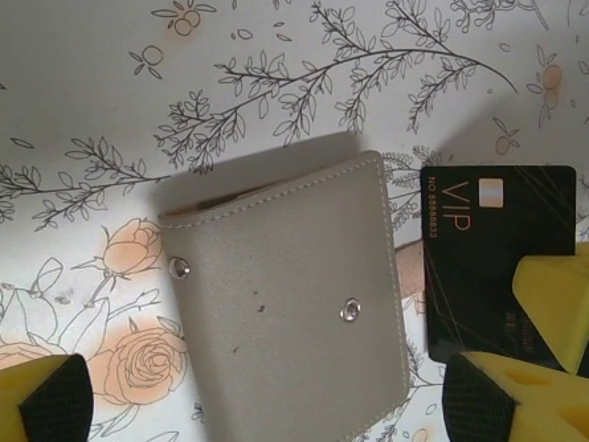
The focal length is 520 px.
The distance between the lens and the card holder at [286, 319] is 6.8 inches.
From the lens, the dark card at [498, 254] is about 8.0 inches away.
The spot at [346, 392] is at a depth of 7.7 inches.
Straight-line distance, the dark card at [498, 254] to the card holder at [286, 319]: 3.4 inches.
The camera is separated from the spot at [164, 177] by 6.1 inches.
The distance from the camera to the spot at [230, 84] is 6.3 inches.
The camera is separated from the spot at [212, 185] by 6.4 inches.
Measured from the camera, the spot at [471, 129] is 8.7 inches away.
